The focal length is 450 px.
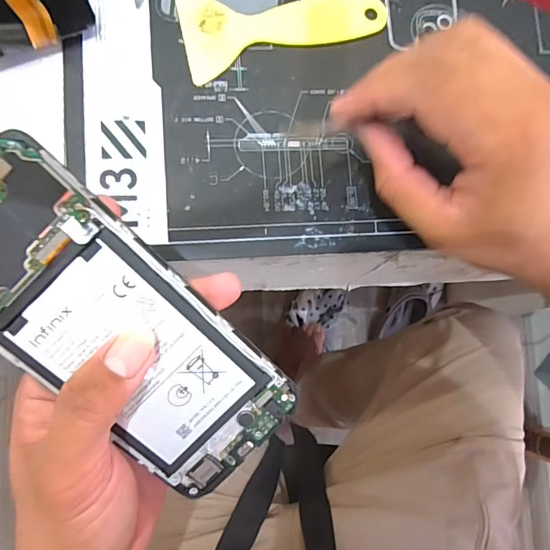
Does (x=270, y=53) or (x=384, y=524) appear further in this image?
(x=384, y=524)

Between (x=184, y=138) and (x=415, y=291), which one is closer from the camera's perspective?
(x=184, y=138)

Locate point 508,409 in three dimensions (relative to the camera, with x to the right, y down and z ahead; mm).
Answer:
(248, 144, 459)

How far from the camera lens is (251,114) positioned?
0.27 metres

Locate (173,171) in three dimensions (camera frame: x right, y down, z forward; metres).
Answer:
(-0.057, -0.058, 0.263)

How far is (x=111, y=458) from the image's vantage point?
179mm

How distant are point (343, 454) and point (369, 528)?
0.307ft

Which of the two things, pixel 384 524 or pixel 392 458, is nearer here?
pixel 384 524

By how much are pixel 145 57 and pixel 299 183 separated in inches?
4.55

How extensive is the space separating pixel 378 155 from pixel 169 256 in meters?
0.12

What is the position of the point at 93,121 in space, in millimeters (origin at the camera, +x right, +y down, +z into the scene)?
(-102, -86, 264)

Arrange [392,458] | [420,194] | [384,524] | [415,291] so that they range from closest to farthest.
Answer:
[420,194], [384,524], [392,458], [415,291]

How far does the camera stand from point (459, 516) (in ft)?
1.31

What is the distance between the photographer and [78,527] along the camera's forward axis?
0.17 m

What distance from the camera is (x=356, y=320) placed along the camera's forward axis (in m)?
1.06

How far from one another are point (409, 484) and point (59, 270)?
0.39 meters

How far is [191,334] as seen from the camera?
19.0cm

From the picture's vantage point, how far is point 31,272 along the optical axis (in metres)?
0.18

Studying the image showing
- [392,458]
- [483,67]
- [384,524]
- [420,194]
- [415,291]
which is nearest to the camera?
[483,67]

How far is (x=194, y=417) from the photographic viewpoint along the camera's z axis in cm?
19.6

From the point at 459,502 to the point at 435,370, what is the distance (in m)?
0.14

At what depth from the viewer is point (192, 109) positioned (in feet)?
0.89
